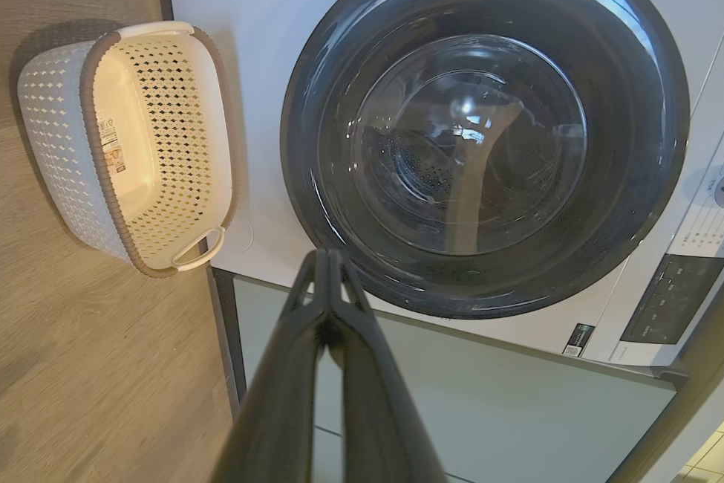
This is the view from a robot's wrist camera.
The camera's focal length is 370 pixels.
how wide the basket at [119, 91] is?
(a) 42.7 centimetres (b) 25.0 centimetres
(b) 25.0 centimetres
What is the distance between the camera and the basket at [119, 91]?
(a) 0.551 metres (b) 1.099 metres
(a) 0.551 metres
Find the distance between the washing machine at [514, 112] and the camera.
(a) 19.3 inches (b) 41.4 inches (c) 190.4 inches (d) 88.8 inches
(a) 19.3 inches
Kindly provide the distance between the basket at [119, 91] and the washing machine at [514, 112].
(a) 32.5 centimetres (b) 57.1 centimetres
(b) 57.1 centimetres
